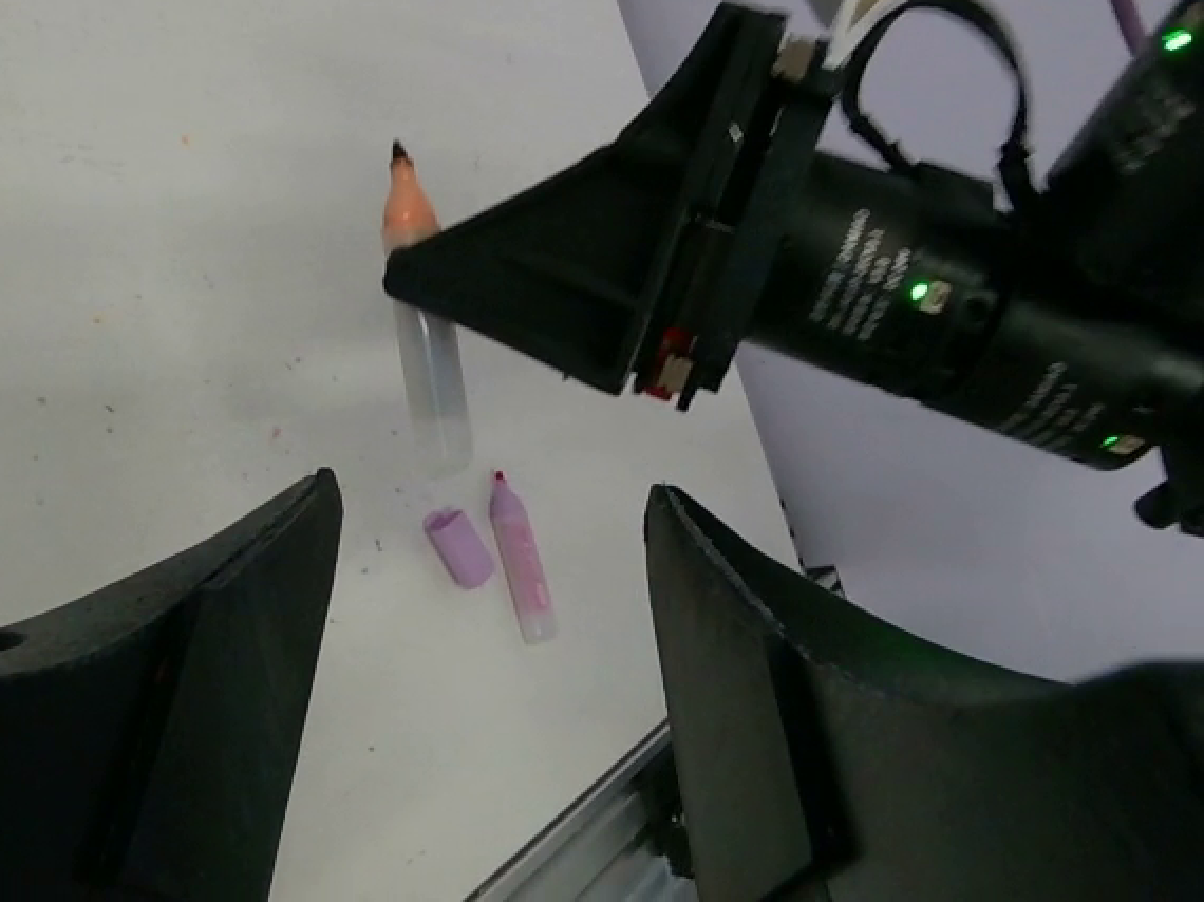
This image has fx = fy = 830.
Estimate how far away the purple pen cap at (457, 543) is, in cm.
44.9
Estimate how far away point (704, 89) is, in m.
0.208
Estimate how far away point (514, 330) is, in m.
0.237
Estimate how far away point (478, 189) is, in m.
0.564
